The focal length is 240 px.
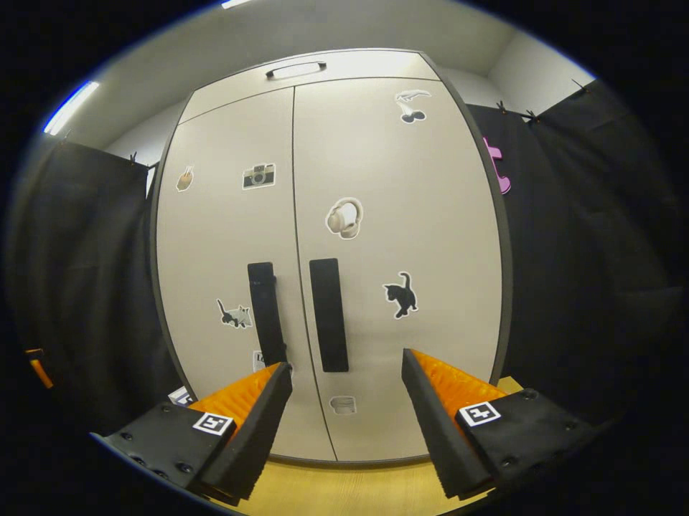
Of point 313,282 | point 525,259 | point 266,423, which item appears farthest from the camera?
point 525,259

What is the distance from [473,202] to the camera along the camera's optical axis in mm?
251

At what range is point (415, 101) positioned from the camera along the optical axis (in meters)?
0.26

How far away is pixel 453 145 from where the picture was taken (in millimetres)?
255

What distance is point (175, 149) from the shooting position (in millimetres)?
308

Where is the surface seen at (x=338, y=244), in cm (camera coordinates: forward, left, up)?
(26.8, 0.7, 1.8)

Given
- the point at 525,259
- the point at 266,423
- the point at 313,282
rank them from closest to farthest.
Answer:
the point at 266,423 → the point at 313,282 → the point at 525,259

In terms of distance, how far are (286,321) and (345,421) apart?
20.8cm

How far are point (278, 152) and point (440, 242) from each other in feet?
0.82

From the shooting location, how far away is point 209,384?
293 millimetres

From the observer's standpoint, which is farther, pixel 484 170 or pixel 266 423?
pixel 484 170

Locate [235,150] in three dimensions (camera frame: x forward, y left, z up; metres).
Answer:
(0.288, 0.166, 0.189)

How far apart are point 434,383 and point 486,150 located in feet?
1.07

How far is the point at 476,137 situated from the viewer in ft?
0.82

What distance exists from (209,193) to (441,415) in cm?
37.7

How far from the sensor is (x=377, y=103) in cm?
27.0

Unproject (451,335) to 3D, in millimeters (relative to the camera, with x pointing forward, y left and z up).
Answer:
(252, -135, -110)

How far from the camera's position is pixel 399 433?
0.26m

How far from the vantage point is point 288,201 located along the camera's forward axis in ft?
0.90

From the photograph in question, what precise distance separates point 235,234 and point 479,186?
329 millimetres

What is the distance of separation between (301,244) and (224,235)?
11.4cm

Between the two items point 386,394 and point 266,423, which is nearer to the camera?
point 266,423
